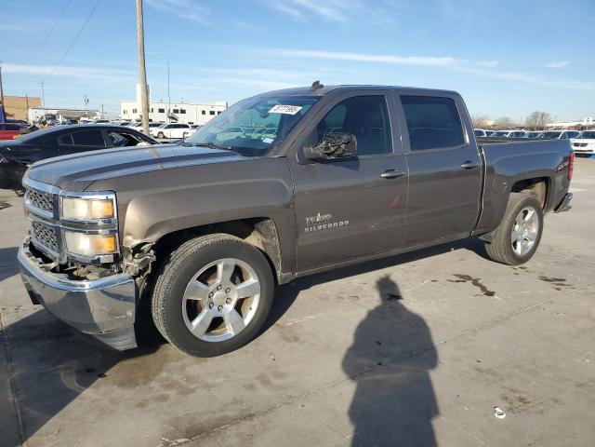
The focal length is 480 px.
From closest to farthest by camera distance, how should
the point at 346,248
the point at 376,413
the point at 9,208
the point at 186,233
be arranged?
the point at 376,413
the point at 186,233
the point at 346,248
the point at 9,208

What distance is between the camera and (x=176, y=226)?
10.1ft

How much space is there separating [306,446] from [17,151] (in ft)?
29.5

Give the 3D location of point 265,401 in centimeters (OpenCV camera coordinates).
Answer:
(-20, 109, 290)

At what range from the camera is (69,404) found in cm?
286

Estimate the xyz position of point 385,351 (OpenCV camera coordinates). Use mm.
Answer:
(653, 950, 3541)

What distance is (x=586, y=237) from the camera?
23.9 feet

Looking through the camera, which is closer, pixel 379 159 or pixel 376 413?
pixel 376 413

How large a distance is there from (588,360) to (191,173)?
3.15 metres

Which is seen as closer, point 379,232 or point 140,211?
point 140,211

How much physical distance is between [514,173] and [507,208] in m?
0.41

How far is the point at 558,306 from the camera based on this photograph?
4.48 metres

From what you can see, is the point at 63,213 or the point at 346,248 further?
the point at 346,248

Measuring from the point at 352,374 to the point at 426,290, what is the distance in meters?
1.91

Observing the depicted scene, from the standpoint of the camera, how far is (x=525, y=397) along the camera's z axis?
300 cm

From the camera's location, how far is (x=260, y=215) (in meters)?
3.44

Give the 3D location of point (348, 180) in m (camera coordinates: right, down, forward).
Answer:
(0.41, -0.35, 3.89)

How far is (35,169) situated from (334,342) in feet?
8.53

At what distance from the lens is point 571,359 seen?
349cm

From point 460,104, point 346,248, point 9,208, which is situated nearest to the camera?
point 346,248

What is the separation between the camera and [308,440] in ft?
8.36

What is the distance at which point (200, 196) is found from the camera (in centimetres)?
317

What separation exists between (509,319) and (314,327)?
1.72m
